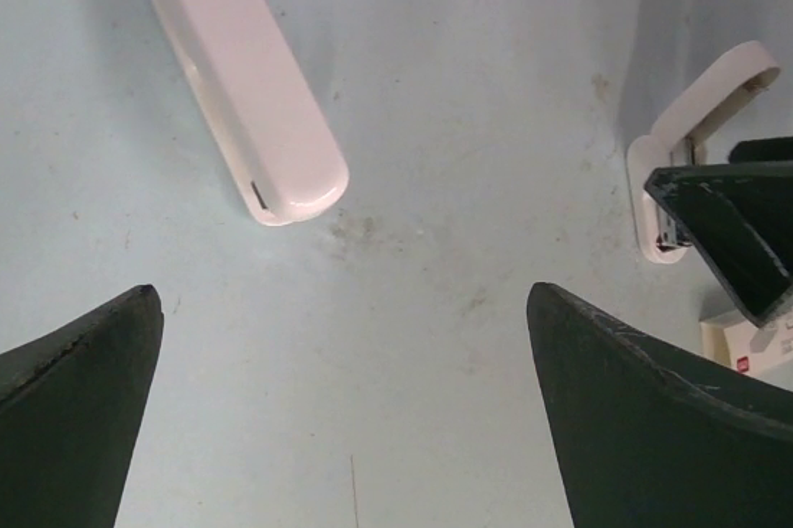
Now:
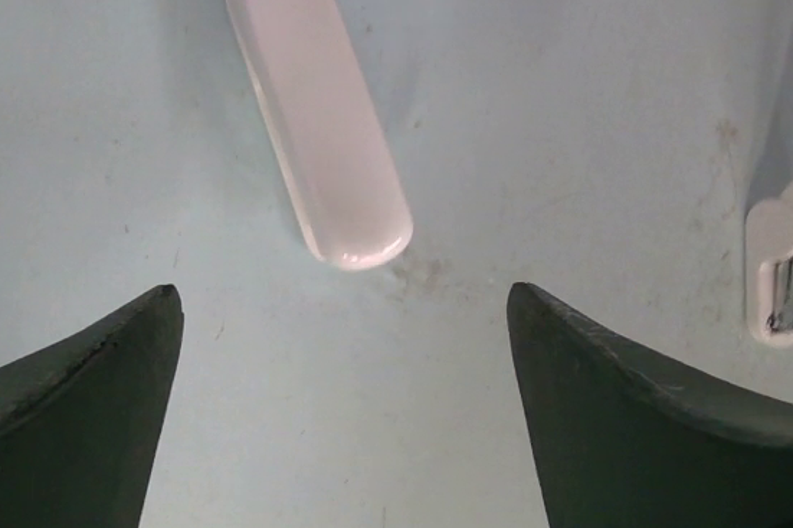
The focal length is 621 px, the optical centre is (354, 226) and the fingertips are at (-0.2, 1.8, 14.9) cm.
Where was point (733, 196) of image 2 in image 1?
[613, 138]
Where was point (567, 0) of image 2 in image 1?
out of view
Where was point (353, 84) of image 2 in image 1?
[281, 53]
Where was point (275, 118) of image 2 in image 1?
[214, 97]
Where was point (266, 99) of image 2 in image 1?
[203, 81]
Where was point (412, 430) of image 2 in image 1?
[367, 379]
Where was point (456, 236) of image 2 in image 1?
[384, 195]
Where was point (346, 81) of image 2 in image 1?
[274, 51]
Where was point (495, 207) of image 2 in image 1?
[415, 165]
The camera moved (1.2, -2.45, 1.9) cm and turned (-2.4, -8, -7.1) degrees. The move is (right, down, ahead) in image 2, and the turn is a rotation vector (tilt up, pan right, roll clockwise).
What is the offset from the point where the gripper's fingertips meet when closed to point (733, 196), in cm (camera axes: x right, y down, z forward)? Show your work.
Same point in image 1: (613, 138)
Lens distortion: small
Corrected for the turn = (613, 138) rotated by (2.4, 8, 7.1) degrees = (735, 145)
Parallax in y = 145 - 196 = -51 px
Pixels from centre = 145 - 226 = -81 px
Depth = (focal length × move down - pixels from centre × move ahead) / parallax = (621 × (-2.45) - (-81) × 1.9) / (-51) = (-1521.45 - (-153.9)) / (-51) = -1367.55 / (-51) = 26.8 cm
Right of the camera ≈ 16.5 cm
Down from the camera ≈ -1.3 cm
From the fingertips = (right, down, depth) - fingertips = (16.5, -1.3, 26.8) - (-0.2, 1.8, 14.9) = (16.7, -3.1, 11.9) cm
Would the fingertips close on that exact spot? no
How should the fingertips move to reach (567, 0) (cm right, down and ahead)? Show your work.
Same point in image 1: out of view, so can't triangulate
Depth ≈ 24.2 cm
Right of the camera = (x - centre x) × depth / focal length = (567 - 354) × 24.2 / 621 = 8.3 cm
Down from the camera = (y - centre y) × depth / focal length = (0 - 226) × 24.2 / 621 = -8.8 cm
From the fingertips = (right, down, depth) - fingertips = (8.3, -8.8, 24.2) - (-0.2, 1.8, 14.9) = (8.5, -10.6, 9.3) cm
Would the fingertips close on that exact spot? no
